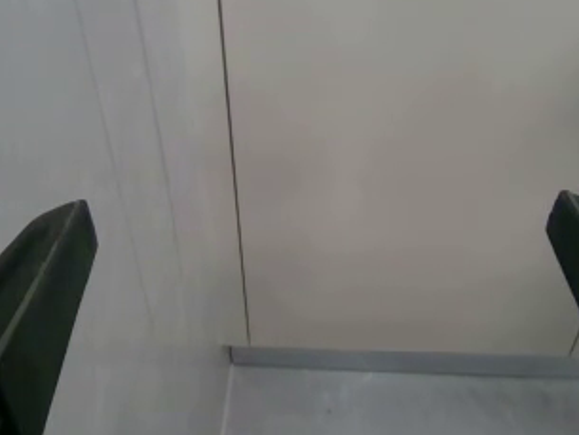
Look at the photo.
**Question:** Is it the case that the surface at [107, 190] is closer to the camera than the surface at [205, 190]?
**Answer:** Yep

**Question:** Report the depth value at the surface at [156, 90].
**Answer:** 43.6 centimeters

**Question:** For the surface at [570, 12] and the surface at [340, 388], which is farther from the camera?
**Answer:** The surface at [340, 388]

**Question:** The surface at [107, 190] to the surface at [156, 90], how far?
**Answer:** 12.2 centimeters

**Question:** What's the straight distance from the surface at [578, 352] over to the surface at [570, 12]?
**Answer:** 44.4 centimeters

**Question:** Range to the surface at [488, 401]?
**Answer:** 83.1 centimeters

